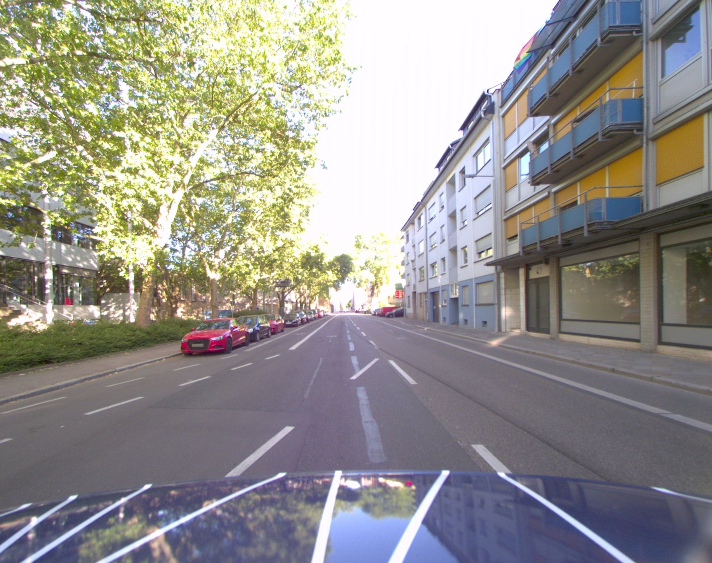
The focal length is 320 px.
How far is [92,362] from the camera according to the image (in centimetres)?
1020

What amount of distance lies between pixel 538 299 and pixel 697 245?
21.1ft

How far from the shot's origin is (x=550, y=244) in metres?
11.8

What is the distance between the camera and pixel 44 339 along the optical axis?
9.96 m

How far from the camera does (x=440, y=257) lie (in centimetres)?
2892

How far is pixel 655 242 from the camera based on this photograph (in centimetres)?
942

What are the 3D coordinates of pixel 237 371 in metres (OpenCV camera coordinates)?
(-3.41, 2.61, 8.75)

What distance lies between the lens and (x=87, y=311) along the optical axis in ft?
82.7

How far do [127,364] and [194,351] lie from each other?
2.11 meters

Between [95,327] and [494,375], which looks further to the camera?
[95,327]

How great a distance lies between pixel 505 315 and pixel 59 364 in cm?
1895

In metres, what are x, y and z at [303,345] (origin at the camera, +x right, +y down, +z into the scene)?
(-2.49, 3.08, 14.58)

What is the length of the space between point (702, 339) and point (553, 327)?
17.4 feet

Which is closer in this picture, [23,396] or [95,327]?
[23,396]

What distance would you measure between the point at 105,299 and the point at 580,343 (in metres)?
44.1

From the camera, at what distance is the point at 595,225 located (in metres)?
9.73

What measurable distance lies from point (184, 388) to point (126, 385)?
1918 mm

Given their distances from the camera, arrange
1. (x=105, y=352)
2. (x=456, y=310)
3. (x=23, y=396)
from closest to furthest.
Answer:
(x=23, y=396), (x=105, y=352), (x=456, y=310)

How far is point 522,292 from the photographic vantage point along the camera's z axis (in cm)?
1576

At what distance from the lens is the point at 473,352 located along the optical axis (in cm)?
1194

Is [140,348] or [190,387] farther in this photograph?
[140,348]

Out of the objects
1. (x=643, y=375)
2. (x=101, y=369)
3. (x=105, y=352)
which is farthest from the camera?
(x=105, y=352)

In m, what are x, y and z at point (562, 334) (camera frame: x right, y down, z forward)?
(8.26, 2.19, 13.03)
